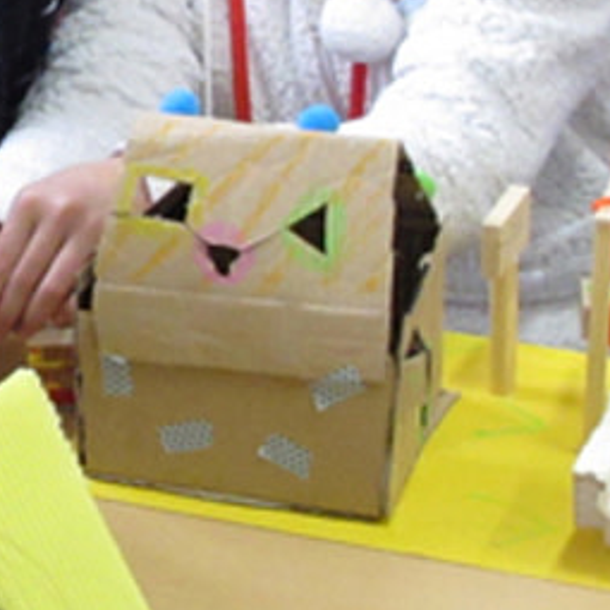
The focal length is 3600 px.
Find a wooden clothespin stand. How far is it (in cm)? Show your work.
Position in the image: (505, 278)
Endpoints: (501, 395), (510, 185)
Size in pixels = sqrt((510 - 501)^2 + (395 - 185)^2) = 210 px
Actual size ≈ 12.3 cm
Distance = focal length * actual size / size in pixels = 3600 * 12.3 / 210 = 210.9 cm
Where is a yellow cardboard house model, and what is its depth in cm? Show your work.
Position in the image: (261, 316)
Endpoints: (257, 125), (266, 498)
Size in pixels = sqrt((266 - 257)^2 + (498 - 125)^2) = 373 px
Actual size ≈ 21.1 cm
Distance = focal length * actual size / size in pixels = 3600 * 21.1 / 373 = 203.6 cm
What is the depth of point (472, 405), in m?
2.134
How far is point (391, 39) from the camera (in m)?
2.401
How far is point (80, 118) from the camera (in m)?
2.459
